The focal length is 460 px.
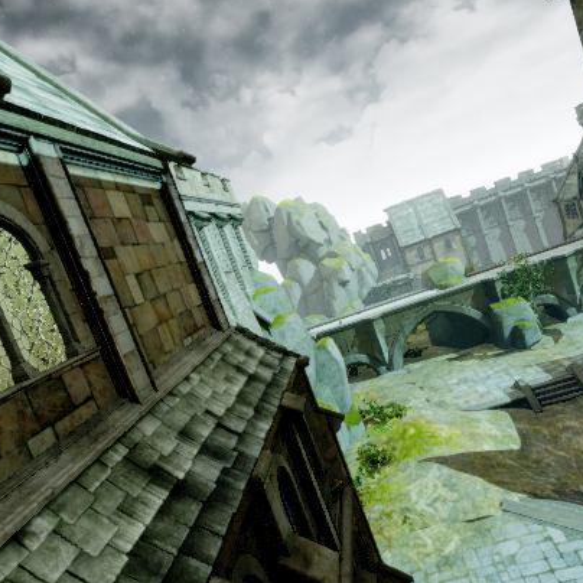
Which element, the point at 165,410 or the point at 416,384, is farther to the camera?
the point at 416,384

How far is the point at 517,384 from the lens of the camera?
26300 mm

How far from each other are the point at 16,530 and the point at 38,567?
15.2 inches

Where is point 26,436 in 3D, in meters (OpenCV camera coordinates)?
(-2.66, 1.47, 4.69)

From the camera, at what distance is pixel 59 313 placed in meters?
5.80

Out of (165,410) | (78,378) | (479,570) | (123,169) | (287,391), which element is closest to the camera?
(78,378)

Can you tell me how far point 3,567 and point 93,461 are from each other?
1.50 meters

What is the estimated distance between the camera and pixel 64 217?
6.23 metres

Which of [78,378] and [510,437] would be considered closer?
[78,378]

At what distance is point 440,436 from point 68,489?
21.6 meters

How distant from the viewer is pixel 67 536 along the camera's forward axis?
4.17m

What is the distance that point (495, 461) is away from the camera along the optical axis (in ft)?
68.2

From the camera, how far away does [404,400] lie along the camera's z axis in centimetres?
2917

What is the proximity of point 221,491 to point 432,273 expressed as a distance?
114ft

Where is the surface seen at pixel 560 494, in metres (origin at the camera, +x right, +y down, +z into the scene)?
(10.59, 7.98, 17.87)

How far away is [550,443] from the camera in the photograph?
21782 mm

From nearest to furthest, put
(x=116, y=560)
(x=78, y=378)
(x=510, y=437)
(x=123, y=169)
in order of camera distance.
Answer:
(x=116, y=560), (x=78, y=378), (x=123, y=169), (x=510, y=437)

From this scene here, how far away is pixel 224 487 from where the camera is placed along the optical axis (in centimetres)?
583

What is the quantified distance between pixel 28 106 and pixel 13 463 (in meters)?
4.65

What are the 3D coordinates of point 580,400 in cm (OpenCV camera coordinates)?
(1543, 583, 2425)

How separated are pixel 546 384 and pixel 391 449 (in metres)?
10.1

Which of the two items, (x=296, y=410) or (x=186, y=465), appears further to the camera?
(x=296, y=410)

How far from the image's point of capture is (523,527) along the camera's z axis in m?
16.2
